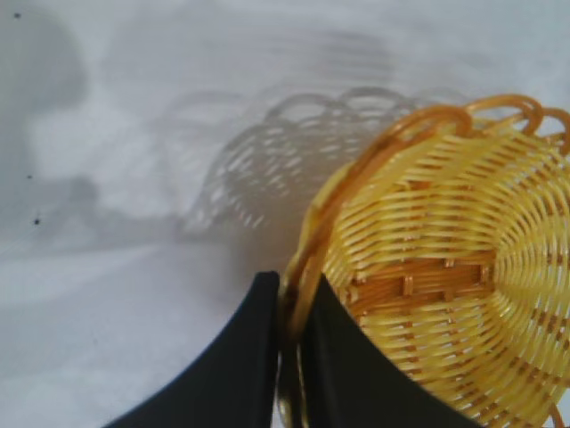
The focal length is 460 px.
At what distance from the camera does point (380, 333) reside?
0.172 meters

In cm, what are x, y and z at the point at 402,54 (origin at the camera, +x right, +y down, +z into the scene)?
(4.8, -6.3, 19.7)

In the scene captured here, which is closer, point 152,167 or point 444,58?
point 152,167

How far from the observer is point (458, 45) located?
21.3 centimetres

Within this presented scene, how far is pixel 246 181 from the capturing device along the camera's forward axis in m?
0.171

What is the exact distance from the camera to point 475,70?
22.0 cm

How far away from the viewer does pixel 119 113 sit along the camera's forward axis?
0.478ft

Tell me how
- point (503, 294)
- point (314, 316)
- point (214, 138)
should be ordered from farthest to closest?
point (503, 294) > point (214, 138) > point (314, 316)

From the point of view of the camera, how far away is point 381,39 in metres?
0.191

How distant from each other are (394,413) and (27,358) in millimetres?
126

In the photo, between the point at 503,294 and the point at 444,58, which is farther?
the point at 444,58

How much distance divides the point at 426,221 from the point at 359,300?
39 millimetres

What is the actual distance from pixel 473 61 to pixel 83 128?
17.4 centimetres

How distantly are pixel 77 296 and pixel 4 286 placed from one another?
0.067ft

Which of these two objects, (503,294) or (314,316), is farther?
(503,294)

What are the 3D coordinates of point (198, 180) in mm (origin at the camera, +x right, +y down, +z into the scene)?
(-32, -8, 161)

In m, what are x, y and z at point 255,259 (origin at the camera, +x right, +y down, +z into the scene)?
(-0.014, 0.022, 0.177)

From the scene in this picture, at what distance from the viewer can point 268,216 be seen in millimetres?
177

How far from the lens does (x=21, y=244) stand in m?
0.138

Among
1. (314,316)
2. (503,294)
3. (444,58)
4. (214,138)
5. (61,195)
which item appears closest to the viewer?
(314,316)

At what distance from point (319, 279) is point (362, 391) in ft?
0.149

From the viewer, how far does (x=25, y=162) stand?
13.5cm

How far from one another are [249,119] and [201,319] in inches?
2.97
